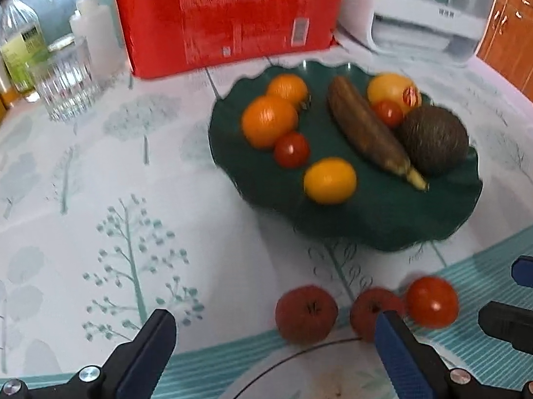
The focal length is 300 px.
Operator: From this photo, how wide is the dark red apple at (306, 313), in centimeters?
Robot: Somewhere near 3.4cm.
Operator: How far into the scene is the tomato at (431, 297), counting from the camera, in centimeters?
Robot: Looks like 15.4cm.
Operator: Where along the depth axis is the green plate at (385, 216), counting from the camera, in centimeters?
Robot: Roughly 20.5cm.
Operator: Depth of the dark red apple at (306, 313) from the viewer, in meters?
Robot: It's roughly 0.148m from the lens.
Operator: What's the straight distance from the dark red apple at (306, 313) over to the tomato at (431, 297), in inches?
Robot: Close to 3.0in.
